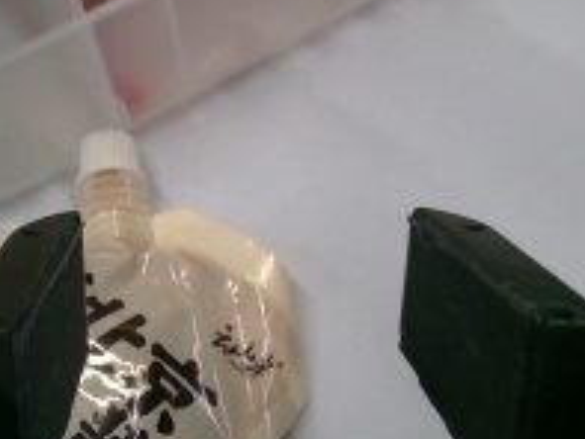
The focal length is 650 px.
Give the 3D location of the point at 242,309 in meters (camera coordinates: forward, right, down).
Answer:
(0.151, -0.012, 0.021)

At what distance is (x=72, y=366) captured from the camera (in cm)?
8.7

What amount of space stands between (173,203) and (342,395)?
74mm

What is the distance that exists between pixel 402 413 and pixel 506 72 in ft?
0.398

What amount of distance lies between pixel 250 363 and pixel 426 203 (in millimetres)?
70

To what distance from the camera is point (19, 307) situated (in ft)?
0.225

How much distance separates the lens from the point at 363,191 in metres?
0.186

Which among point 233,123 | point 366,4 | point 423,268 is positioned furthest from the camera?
point 366,4

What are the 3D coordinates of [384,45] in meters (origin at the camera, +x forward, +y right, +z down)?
(0.227, 0.030, -0.059)

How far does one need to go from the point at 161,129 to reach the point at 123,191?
0.042 metres

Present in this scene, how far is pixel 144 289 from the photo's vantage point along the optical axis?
0.509 feet

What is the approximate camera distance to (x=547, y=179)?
7.36 inches

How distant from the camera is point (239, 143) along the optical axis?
0.200 meters

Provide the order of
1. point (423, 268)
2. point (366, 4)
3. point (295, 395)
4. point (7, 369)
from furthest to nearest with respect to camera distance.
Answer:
point (366, 4), point (295, 395), point (423, 268), point (7, 369)

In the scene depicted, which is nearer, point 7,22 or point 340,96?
point 340,96

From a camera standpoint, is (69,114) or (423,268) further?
(69,114)

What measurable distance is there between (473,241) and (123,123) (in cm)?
12.9

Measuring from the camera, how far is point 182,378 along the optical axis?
140mm

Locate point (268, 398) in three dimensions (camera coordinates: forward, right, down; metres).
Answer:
(0.138, -0.005, 0.038)

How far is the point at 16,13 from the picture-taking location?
9.91 inches

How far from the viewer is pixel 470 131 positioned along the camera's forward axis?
0.200 m

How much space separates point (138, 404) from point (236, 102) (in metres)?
0.111

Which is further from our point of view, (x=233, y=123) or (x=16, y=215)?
(x=233, y=123)
